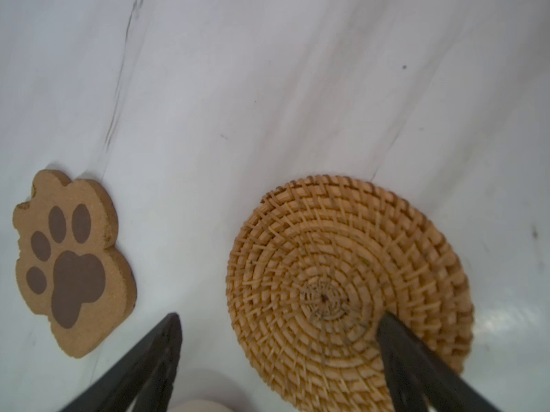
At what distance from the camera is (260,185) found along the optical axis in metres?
0.119

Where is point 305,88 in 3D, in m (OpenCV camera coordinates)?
(0.015, -0.052, 0.106)

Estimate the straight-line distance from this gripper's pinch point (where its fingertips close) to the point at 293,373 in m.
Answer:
0.035

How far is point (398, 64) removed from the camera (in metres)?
0.093

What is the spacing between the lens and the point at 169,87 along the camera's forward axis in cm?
13.2

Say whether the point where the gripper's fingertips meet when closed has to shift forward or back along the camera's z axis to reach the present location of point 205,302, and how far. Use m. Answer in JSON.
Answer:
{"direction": "forward", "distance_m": 0.040}

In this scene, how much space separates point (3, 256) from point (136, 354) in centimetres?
23.6

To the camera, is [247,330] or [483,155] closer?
[483,155]

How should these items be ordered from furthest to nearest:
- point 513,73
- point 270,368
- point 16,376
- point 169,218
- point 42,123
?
point 16,376 > point 42,123 > point 169,218 > point 270,368 > point 513,73

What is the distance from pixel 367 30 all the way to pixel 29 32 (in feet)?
0.807

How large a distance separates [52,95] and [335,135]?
0.678ft

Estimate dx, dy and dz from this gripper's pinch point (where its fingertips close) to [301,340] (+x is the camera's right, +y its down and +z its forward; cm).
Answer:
(1.3, 1.3, 1.5)

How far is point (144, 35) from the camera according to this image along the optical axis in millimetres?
135

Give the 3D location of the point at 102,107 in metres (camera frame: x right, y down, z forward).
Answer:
(-0.113, -0.061, 0.151)

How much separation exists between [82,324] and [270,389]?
5.49 inches

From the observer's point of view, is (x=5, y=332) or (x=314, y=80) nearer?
(x=314, y=80)

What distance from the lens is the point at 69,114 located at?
0.163 meters

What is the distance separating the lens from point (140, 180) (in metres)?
0.146

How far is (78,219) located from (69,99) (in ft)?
0.263

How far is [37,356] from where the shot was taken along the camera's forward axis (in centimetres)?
20.0

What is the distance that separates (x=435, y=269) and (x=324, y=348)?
0.190 ft

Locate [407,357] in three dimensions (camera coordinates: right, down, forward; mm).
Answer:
(43, 46, 77)

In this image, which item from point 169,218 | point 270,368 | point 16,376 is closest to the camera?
point 270,368

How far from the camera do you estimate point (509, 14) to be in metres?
0.080

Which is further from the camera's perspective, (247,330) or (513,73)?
(247,330)

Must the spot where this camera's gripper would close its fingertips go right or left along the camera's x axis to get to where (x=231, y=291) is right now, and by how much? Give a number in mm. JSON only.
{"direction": "left", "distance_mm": 23}

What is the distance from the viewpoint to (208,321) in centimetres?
13.7
